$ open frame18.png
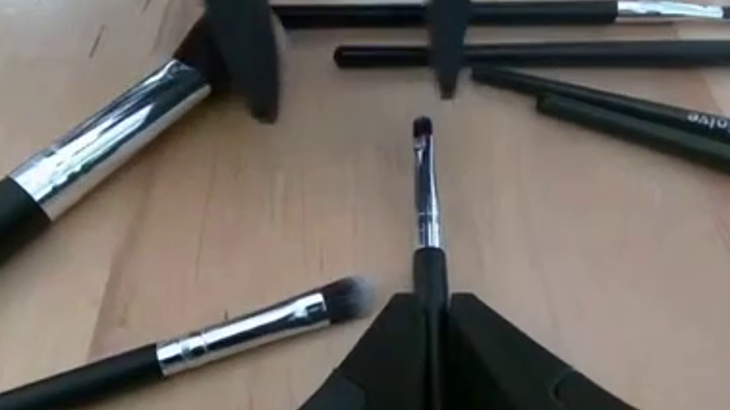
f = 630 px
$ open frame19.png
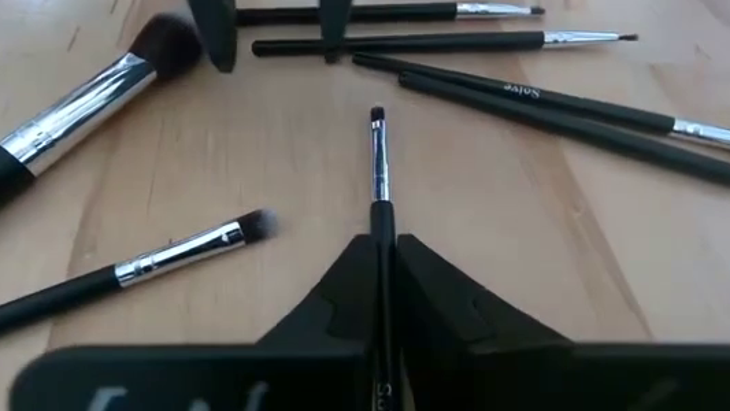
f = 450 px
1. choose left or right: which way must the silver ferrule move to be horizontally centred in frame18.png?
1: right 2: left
1: right
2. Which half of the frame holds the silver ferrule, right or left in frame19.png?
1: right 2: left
2: left
